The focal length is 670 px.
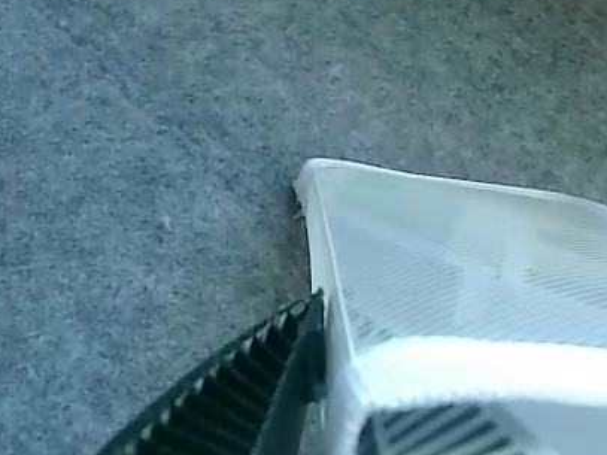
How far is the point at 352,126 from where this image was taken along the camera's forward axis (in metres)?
0.336

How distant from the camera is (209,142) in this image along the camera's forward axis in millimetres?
312

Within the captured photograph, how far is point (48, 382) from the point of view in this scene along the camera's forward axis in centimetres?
25.1

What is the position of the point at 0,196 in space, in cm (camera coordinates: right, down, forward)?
(-12.0, -1.3, 27.8)

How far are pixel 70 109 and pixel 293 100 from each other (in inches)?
4.01

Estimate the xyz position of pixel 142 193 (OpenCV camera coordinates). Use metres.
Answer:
(-0.068, -0.015, 0.293)

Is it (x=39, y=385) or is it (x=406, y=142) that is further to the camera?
(x=406, y=142)

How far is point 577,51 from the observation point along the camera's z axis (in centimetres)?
39.9

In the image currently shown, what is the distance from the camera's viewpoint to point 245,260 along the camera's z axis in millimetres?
290

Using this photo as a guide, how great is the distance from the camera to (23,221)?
0.275 m

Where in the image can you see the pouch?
[542,291]

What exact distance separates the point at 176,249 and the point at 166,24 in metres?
0.123

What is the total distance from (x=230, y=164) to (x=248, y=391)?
0.698ft

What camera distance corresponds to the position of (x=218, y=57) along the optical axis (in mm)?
336

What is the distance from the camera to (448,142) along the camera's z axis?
34.4 centimetres

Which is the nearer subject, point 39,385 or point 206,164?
point 39,385

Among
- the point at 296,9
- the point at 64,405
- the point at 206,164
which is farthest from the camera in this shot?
the point at 296,9

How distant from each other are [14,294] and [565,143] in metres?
0.280
